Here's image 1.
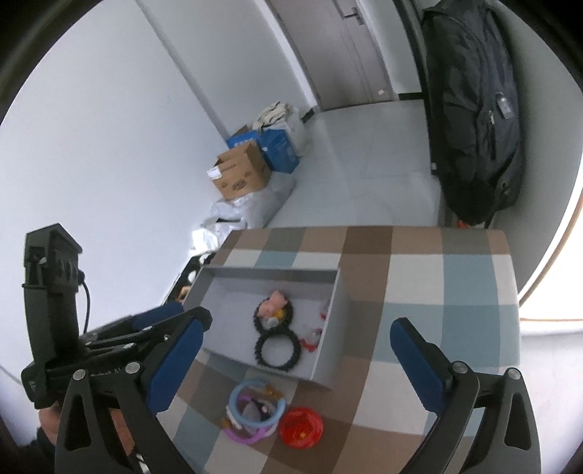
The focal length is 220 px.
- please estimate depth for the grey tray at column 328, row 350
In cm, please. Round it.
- It's 16 centimetres away.
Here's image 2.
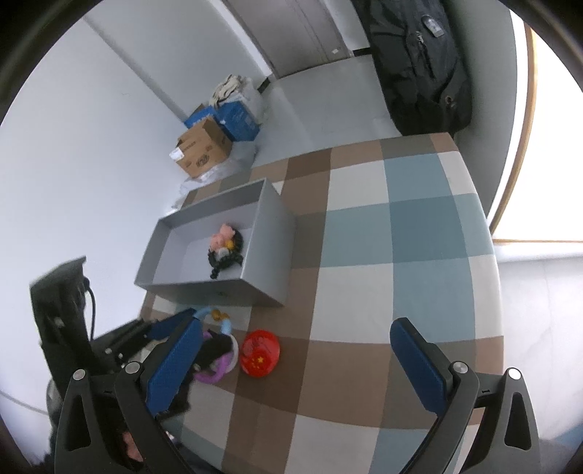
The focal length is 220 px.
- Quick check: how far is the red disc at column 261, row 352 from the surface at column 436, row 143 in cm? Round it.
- It's about 28 centimetres.
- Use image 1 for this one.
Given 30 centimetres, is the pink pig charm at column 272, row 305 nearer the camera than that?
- yes
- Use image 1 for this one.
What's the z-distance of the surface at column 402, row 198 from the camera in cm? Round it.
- That's 87 centimetres.
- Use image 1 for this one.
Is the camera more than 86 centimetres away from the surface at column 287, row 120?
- yes
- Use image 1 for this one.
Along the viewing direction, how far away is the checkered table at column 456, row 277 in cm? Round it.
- I'd estimate 19 centimetres.
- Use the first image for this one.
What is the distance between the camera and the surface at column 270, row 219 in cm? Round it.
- That's 112 centimetres.
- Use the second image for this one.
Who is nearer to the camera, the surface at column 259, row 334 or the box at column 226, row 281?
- That's the box at column 226, row 281.
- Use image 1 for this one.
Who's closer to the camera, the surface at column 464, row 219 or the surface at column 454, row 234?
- It looks like the surface at column 454, row 234 is nearer.
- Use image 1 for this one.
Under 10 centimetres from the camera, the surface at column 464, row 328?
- no
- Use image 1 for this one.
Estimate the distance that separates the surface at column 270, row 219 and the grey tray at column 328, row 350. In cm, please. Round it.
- ~100 centimetres
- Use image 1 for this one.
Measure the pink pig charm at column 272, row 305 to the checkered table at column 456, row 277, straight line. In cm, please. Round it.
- About 20 centimetres.
